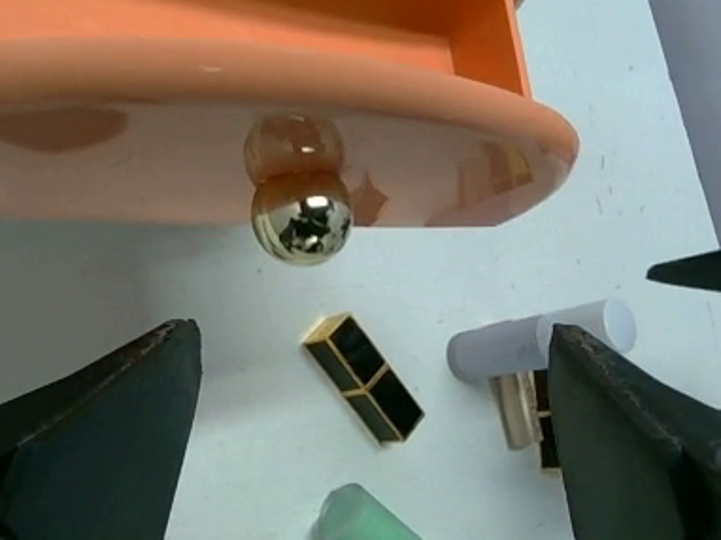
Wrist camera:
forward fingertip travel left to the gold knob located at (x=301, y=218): 26 millimetres
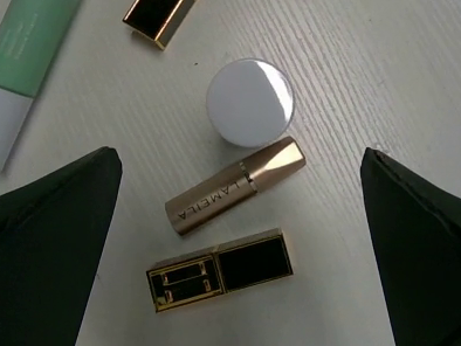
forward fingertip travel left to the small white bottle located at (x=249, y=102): 17 millimetres
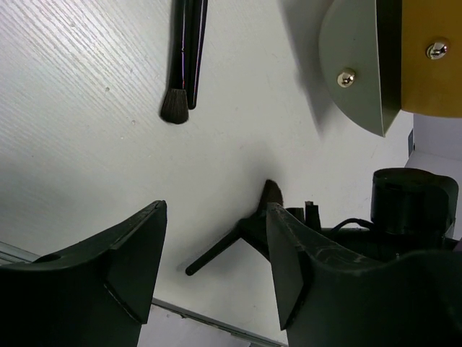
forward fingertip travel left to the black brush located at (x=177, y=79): 147 millimetres
